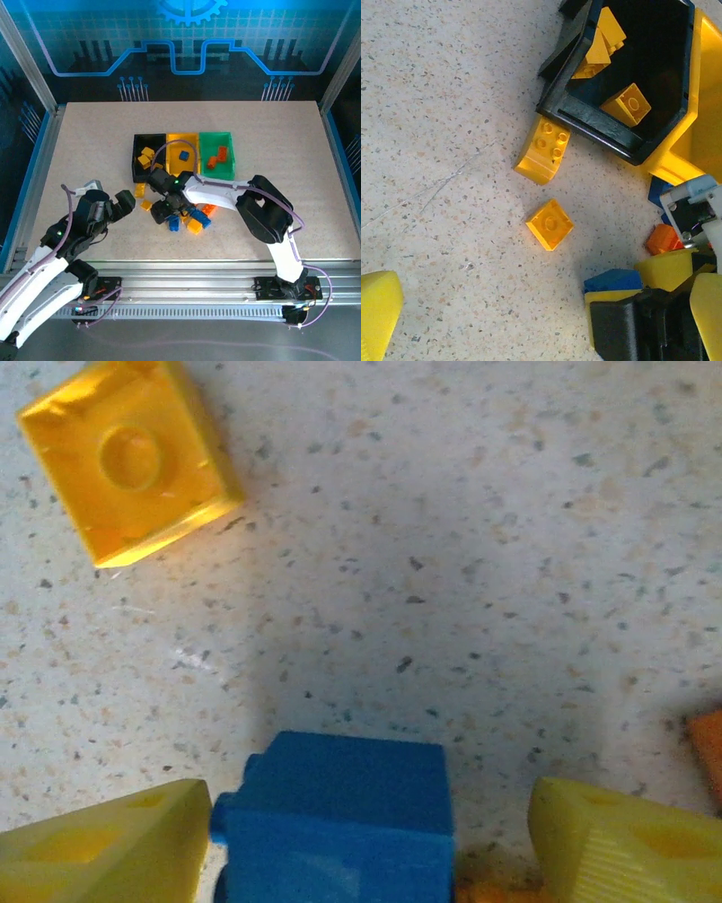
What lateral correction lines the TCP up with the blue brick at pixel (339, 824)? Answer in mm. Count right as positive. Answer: -5
